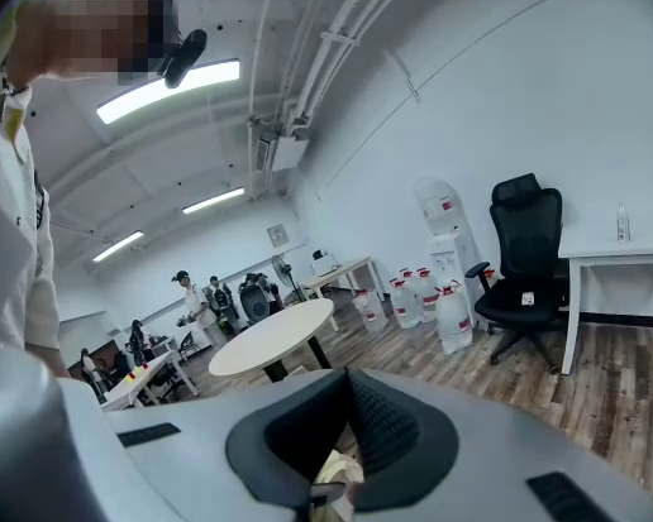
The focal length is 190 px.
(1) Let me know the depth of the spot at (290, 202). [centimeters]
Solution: 617.0 centimeters.
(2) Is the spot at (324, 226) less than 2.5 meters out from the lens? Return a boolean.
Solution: False
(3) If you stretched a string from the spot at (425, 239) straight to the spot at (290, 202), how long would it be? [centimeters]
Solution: 501.7 centimeters.
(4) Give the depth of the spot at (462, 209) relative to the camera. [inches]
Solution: 59.8 inches.
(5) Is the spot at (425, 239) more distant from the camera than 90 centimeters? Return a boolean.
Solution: True
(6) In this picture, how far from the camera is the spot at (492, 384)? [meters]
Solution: 0.832 meters.
